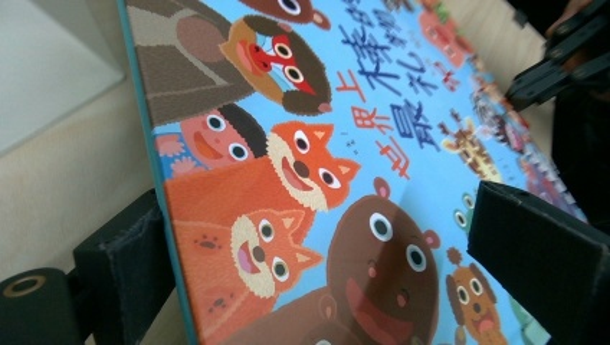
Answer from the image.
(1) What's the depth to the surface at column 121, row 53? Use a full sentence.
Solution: From the viewpoint of this photo, the surface at column 121, row 53 is 15.5 centimeters away.
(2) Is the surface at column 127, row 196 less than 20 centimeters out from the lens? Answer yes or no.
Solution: yes
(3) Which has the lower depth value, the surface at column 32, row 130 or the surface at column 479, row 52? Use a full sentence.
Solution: Checking the surface at column 32, row 130 against the surface at column 479, row 52, the one with less depth is the surface at column 32, row 130.
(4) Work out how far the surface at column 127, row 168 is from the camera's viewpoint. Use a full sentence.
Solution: Looking through the camera, the surface at column 127, row 168 is about 13.3 centimeters away.
